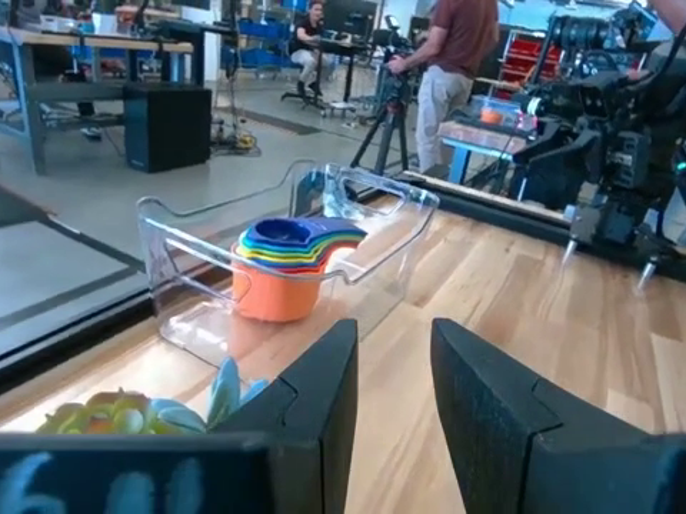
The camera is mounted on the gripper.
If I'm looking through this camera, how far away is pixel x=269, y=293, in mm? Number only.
393
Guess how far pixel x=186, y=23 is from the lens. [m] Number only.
3.524
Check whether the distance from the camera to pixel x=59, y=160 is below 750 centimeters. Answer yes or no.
Yes
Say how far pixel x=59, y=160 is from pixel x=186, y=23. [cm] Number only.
137.8
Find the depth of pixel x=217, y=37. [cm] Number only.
397.5
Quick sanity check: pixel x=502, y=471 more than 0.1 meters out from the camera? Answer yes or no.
No
